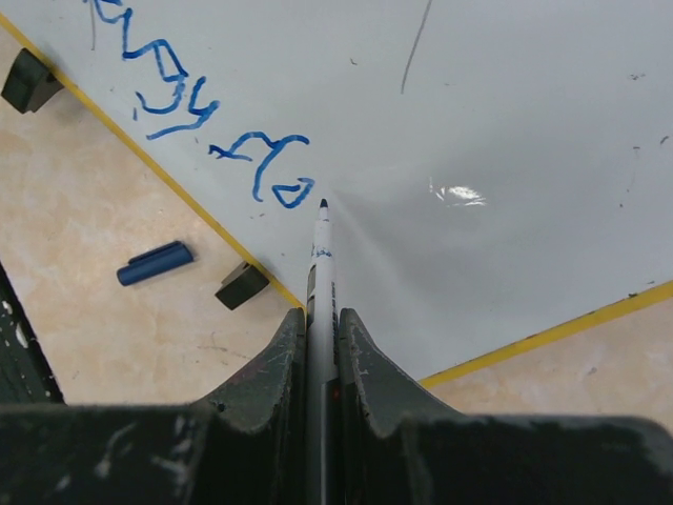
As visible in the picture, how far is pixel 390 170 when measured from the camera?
172 mm

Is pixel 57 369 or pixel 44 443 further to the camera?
pixel 57 369

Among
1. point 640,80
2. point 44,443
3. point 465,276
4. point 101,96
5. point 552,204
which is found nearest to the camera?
point 44,443

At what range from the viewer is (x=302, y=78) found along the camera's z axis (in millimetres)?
167

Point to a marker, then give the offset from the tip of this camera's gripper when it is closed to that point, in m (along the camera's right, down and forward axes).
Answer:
(322, 253), offset (-0.002, -0.021, 0.008)

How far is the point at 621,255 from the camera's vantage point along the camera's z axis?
150 mm

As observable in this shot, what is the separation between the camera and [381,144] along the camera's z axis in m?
0.167

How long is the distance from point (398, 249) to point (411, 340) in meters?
0.052

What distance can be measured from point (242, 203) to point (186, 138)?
3.9 cm

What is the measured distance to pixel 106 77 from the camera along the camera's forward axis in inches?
8.32

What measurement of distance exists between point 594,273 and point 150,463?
6.46 inches

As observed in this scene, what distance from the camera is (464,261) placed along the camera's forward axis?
0.179 m

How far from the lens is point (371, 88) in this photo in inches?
6.18

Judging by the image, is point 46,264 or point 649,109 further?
point 46,264

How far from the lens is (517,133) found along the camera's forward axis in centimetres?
14.3

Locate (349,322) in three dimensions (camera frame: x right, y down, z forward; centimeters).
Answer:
(0.3, 1.8, 11.8)

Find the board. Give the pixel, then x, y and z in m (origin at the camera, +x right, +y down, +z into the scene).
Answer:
[524, 126], at (0.059, -0.039, 0.141)

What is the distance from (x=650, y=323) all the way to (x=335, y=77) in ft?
0.856

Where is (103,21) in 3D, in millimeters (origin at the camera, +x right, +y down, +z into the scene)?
(-100, -99, 194)
